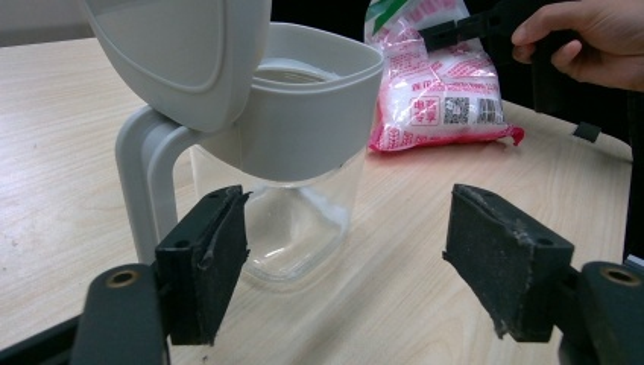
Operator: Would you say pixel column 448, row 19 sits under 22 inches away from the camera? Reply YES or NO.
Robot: YES
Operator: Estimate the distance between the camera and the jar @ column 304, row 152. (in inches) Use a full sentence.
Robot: The camera sees the jar @ column 304, row 152 at a depth of 4.7 inches.
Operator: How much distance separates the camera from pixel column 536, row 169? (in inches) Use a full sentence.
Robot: From the lens, pixel column 536, row 169 is about 11.2 inches away.
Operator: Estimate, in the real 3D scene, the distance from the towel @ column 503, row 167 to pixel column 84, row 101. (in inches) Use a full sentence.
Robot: No towel in view, so I can't say.
